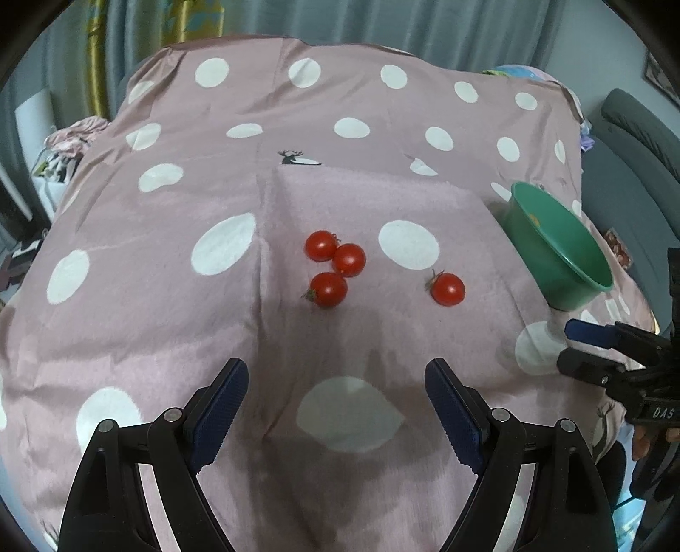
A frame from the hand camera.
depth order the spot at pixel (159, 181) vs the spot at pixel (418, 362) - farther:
The spot at pixel (159, 181)
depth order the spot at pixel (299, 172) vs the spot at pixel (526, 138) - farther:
The spot at pixel (526, 138)
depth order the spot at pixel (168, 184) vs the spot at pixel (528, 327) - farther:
The spot at pixel (168, 184)
